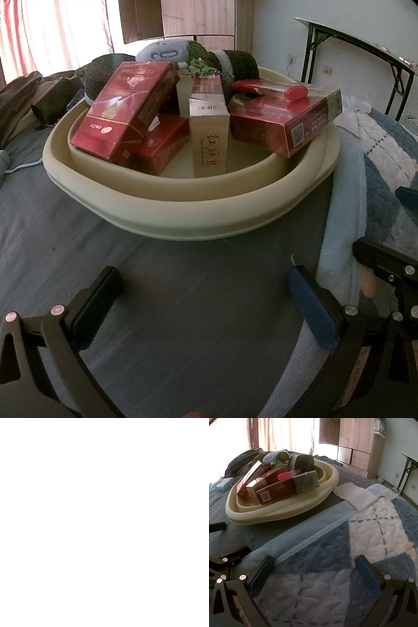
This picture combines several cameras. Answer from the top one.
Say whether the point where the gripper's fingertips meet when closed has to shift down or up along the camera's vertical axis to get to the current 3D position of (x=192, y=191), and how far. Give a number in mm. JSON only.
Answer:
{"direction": "up", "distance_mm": 48}

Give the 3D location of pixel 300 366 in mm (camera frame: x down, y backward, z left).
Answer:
(86, -75, -51)

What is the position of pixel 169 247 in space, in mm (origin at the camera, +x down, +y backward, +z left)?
(24, -125, 25)

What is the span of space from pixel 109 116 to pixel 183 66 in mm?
82

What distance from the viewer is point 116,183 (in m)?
0.120

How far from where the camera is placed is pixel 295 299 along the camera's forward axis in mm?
96

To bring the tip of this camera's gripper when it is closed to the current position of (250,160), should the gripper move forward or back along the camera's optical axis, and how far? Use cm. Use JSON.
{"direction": "forward", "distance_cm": 2.7}

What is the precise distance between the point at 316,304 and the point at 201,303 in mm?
61

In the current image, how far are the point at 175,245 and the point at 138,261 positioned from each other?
2.6 cm

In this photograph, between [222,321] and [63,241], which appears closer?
[222,321]

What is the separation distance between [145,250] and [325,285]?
116 millimetres

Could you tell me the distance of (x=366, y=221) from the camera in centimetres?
12.4

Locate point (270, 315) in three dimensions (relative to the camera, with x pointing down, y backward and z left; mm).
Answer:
(60, -98, -36)

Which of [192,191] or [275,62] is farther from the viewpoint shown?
[275,62]

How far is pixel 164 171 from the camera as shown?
0.515 feet

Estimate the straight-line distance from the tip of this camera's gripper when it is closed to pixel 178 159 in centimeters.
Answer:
9.0

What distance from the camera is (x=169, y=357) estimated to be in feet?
0.276

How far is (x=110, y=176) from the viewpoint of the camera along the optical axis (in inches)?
4.81

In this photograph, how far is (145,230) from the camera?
0.101 m

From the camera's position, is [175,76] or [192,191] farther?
[175,76]

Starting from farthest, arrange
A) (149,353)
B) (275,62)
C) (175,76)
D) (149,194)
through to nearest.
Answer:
(275,62) > (175,76) > (149,194) > (149,353)

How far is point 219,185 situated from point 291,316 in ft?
0.290

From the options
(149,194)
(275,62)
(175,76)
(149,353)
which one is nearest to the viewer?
(149,353)

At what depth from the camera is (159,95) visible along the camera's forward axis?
0.136m

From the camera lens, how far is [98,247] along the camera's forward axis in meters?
0.123

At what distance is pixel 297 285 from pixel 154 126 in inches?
6.34

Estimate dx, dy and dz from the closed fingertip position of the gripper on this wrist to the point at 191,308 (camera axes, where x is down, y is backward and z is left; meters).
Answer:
(0.018, 0.028, 0.006)
